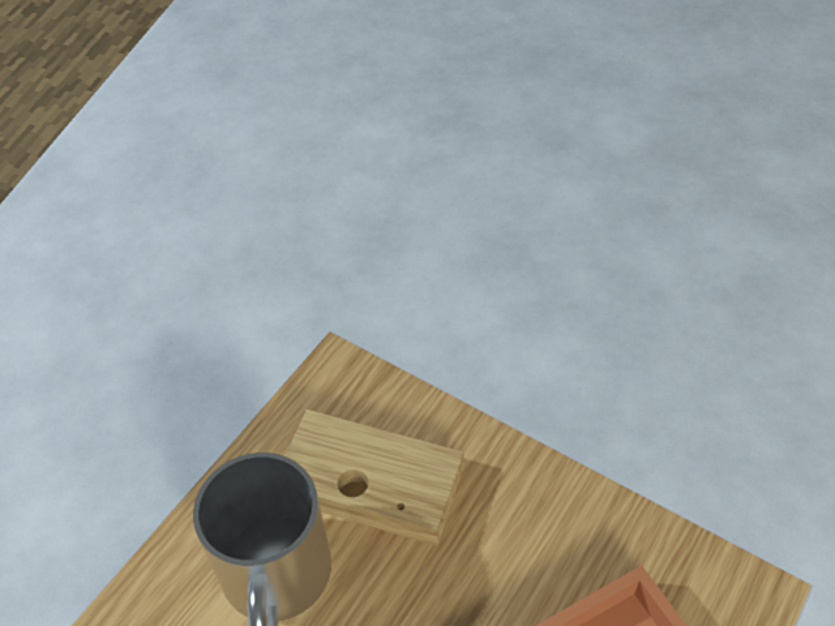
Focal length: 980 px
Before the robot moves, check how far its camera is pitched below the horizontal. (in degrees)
About 52°.
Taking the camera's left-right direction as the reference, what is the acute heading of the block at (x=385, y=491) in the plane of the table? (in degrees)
About 18°.
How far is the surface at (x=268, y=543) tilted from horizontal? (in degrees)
About 0°.
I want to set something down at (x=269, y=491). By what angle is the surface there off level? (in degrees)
About 90°.
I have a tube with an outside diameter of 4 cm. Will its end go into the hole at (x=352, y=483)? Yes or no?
No.
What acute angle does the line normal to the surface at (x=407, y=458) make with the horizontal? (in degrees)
About 90°.
